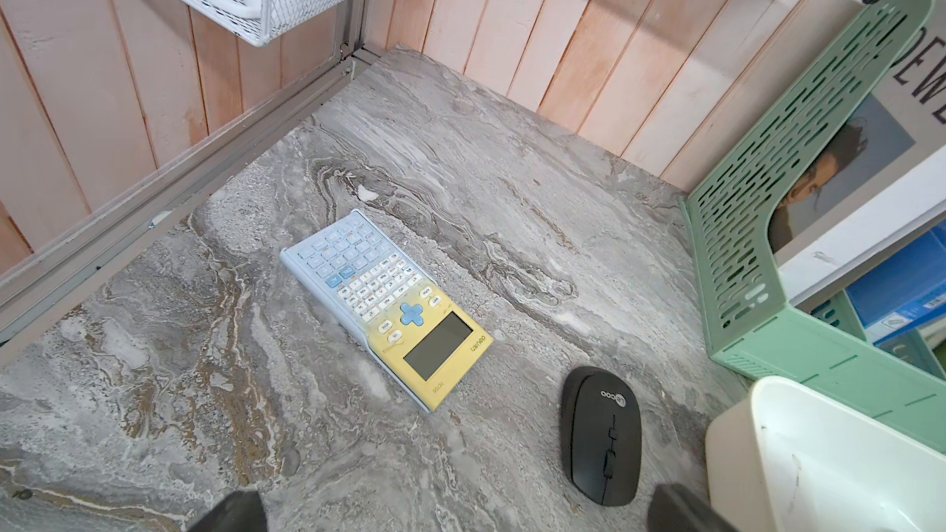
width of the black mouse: 0.058 m
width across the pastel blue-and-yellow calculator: 0.076 m
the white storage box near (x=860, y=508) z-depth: 0.350 m
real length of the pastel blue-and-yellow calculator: 0.156 m
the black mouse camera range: 0.302 m
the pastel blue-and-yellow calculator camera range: 0.310 m
